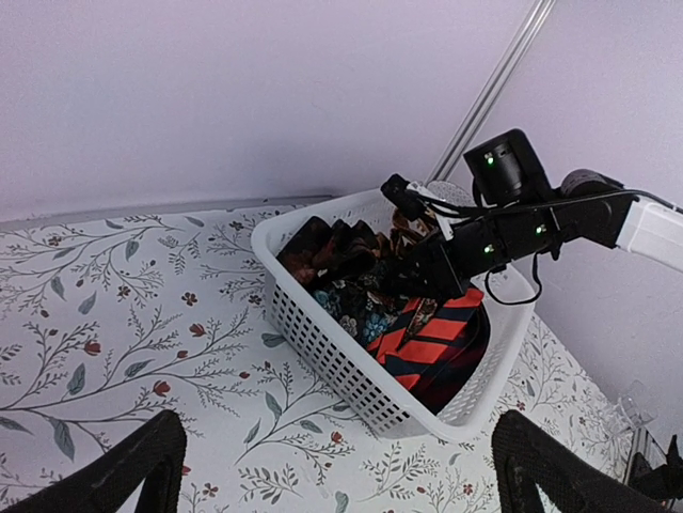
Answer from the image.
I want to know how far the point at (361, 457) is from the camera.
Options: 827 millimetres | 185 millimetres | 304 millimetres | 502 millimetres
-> 304 millimetres
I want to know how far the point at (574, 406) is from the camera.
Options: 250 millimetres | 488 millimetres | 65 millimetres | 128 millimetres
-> 488 millimetres
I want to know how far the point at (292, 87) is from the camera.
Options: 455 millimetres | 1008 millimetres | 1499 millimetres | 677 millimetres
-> 455 millimetres
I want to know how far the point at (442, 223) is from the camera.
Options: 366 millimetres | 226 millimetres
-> 366 millimetres
